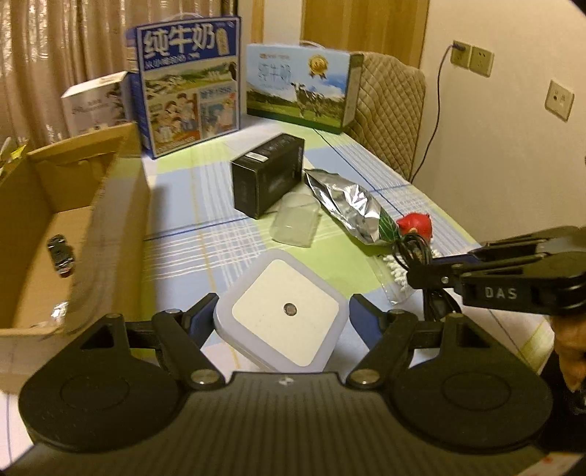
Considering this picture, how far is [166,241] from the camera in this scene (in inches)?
13.48

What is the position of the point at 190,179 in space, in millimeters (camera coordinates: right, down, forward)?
(-167, -90, 454)

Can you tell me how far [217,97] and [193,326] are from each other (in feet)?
1.788

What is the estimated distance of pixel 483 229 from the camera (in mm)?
784

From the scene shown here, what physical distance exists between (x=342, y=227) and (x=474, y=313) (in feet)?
0.715

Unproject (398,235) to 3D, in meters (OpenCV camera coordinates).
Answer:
(0.148, 0.005, 0.339)

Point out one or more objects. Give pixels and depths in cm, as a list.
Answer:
- white night light [284,315]: 13.3 cm

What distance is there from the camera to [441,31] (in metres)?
0.657

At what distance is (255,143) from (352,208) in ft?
1.000

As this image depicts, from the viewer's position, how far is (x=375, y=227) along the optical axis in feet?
1.075

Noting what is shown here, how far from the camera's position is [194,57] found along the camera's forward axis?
1.419 ft

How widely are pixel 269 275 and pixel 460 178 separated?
961mm

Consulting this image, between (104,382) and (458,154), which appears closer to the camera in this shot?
(104,382)

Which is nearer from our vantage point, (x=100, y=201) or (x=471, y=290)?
(x=471, y=290)

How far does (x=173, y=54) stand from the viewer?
40.0 centimetres

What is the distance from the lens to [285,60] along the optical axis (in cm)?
56.6

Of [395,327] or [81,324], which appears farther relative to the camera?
[81,324]

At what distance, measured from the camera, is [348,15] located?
61.9cm
